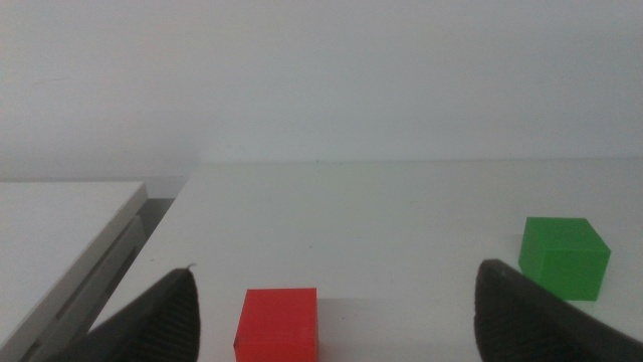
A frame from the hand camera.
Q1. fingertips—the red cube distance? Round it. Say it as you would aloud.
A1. Seventeen centimetres

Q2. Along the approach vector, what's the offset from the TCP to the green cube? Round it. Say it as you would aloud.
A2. Twenty-one centimetres

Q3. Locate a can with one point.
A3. No can in view

